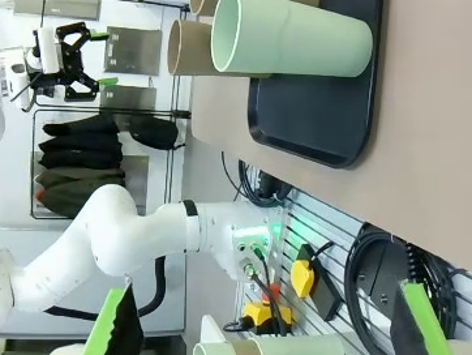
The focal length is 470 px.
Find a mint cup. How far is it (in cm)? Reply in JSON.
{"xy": [290, 41], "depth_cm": 45.0}
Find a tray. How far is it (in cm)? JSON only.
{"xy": [322, 107], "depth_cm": 59.0}
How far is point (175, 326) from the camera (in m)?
4.522
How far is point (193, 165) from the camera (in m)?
4.311
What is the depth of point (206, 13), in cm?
55.9
